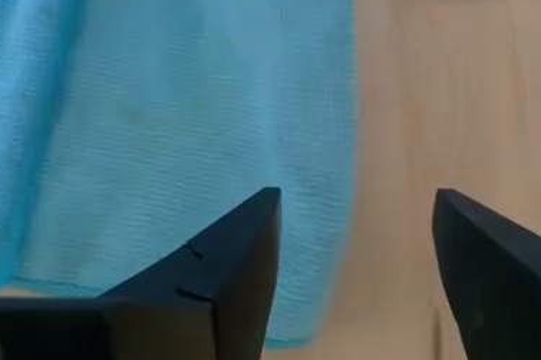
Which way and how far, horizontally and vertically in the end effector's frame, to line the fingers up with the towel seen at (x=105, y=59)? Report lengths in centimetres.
left: 8.6 centimeters; up: 2.4 centimeters
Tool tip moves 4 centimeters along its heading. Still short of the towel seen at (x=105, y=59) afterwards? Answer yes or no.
yes
